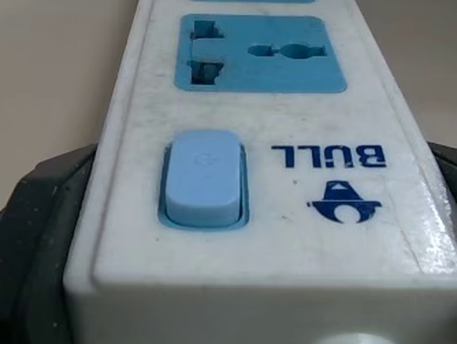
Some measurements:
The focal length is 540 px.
Input: What's the minimum gripper opening that fits around the switch, in cm? Format: JSON
Output: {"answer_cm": 1.1}
Input: Length of the straight line joining the long white plastic power strip near (274,250) and the switch near (203,174), in cm? Format: JSON
Output: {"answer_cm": 1.5}
